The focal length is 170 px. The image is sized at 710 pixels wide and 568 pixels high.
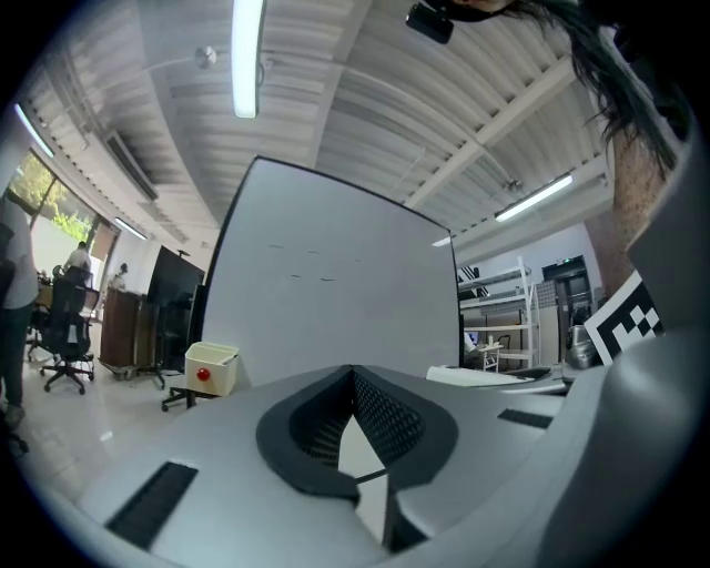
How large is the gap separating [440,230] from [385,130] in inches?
51.67

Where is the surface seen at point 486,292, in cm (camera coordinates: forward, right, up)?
(402.7, 368.0, -25.9)

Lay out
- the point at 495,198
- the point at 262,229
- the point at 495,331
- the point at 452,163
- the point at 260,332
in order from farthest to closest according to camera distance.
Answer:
the point at 495,331 > the point at 495,198 > the point at 452,163 > the point at 262,229 > the point at 260,332

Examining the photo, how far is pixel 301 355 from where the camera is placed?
1.619ft

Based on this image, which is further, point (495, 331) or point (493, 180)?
point (495, 331)

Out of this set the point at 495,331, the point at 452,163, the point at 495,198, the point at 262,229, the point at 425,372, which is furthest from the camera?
the point at 495,331

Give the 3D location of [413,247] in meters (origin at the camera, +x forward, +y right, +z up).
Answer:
(0.822, 0.293, 0.181)

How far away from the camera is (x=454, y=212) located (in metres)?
2.71

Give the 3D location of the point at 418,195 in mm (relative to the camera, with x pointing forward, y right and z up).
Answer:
(2269, 946, 1319)

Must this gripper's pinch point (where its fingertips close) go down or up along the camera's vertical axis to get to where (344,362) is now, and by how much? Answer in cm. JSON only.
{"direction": "down", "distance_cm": 22.2}

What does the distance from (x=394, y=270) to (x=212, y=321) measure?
2.301 ft

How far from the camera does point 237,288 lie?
45.0 cm

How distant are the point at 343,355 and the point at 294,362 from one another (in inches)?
6.54

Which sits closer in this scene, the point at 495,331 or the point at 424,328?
the point at 424,328

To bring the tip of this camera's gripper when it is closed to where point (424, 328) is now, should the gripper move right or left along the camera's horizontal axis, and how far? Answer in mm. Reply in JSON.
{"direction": "right", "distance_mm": 316}

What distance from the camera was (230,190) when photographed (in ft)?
6.68

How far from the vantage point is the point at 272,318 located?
479 mm

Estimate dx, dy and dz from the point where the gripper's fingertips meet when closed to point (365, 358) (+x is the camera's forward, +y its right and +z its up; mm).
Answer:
(477, 27, -227)

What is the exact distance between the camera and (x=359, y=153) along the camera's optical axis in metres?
1.67

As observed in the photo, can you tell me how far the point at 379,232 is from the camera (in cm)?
74.2

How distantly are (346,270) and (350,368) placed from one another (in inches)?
21.22

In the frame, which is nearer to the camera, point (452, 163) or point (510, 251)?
point (452, 163)

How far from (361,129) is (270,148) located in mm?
1050

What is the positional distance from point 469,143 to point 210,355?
2.64 meters

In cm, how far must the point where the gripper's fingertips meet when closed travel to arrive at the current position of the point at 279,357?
46.3

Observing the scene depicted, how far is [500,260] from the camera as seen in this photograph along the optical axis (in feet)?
11.47

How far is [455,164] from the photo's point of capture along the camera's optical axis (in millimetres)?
1617
